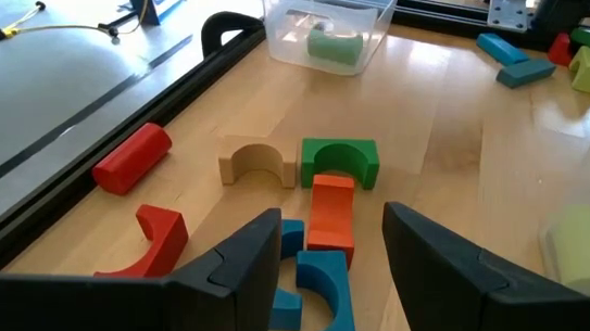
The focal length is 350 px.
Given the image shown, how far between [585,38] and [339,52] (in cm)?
31.3

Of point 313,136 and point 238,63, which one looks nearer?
point 313,136

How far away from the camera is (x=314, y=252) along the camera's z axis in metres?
0.221

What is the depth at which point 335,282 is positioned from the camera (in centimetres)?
20.5

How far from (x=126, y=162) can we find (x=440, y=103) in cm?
32.0

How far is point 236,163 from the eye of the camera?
0.942 feet

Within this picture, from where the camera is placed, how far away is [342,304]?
19.5 centimetres

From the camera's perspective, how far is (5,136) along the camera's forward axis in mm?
1638

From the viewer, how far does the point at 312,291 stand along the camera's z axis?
227 millimetres

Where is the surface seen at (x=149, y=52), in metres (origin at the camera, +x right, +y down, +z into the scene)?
(-0.956, -0.741, 2.265)

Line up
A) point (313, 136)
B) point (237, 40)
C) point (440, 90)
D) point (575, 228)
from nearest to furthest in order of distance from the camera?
point (575, 228) < point (313, 136) < point (440, 90) < point (237, 40)

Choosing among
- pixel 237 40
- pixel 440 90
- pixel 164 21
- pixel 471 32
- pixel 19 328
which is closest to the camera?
pixel 19 328

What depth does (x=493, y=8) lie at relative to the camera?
20.71 inches

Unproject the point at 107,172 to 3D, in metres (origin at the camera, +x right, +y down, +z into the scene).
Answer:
(-0.144, 0.005, 0.265)

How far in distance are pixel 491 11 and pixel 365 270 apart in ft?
1.552

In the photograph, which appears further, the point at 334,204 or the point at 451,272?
the point at 334,204

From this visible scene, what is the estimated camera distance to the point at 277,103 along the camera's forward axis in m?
0.377

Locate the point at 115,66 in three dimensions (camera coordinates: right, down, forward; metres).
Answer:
(-1.110, -0.611, 2.130)

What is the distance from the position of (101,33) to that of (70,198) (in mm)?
2659

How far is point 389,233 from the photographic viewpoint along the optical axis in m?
0.098

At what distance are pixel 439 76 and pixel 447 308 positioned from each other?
1.349 ft

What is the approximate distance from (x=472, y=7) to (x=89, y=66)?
7.316 ft

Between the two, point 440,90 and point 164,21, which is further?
point 164,21
